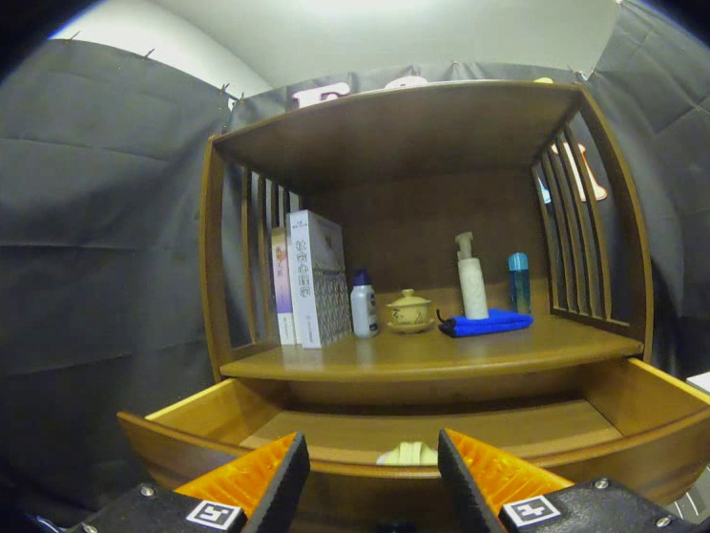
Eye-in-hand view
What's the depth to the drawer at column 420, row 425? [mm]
326 millimetres

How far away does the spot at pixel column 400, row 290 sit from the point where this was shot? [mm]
608 millimetres

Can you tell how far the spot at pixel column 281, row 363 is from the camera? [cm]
35 centimetres

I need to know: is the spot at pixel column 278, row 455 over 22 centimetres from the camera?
no

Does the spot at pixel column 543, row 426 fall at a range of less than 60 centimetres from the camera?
yes

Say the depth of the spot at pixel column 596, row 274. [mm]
335 millimetres

